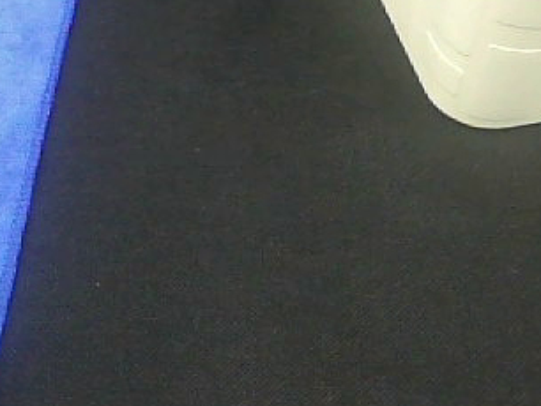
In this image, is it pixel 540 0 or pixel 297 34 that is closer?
pixel 540 0

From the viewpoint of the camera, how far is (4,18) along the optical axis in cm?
48.3

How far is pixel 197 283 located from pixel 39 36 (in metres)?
0.177

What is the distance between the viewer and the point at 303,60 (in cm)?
47.9

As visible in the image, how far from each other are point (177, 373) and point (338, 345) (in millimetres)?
69

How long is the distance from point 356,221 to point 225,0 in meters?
0.164

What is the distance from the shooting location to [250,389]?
0.369 m

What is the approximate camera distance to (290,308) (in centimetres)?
39.1

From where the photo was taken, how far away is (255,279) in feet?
1.306

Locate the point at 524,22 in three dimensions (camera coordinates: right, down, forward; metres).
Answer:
(0.106, -0.076, 0.369)

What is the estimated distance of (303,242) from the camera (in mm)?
411

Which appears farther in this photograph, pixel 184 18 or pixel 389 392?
pixel 184 18

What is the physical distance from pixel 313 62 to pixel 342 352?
170 mm

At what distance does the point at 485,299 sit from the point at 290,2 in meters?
0.207

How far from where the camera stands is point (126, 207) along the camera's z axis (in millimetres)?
416

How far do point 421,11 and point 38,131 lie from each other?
0.652ft

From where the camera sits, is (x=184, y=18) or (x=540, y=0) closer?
(x=540, y=0)

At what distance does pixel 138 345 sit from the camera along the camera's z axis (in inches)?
14.82

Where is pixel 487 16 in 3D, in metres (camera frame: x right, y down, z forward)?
(0.091, -0.079, 0.372)

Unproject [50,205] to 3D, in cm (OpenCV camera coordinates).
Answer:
(-10.3, 0.1, 41.3)

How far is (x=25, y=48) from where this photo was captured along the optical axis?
0.470 meters
